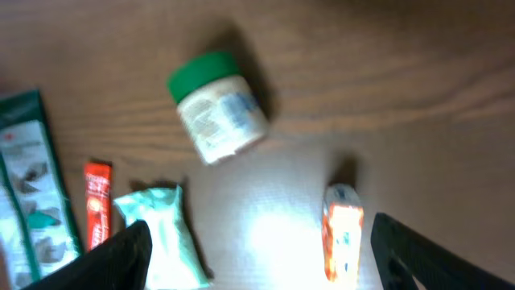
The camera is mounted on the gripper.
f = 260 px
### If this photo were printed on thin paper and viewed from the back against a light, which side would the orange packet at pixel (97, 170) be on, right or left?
right

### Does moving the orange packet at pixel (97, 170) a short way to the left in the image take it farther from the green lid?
yes

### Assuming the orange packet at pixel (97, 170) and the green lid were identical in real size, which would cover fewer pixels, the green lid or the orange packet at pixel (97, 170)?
the orange packet

